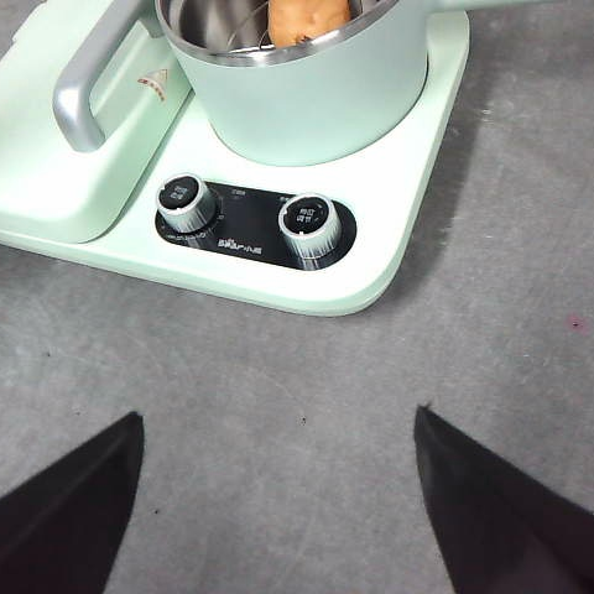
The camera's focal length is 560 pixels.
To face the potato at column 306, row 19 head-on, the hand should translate 2 cm right and 10 cm up.
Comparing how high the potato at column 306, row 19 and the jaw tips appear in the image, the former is higher.
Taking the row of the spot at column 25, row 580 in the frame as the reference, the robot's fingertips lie above it.
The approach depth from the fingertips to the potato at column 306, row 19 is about 26 cm.
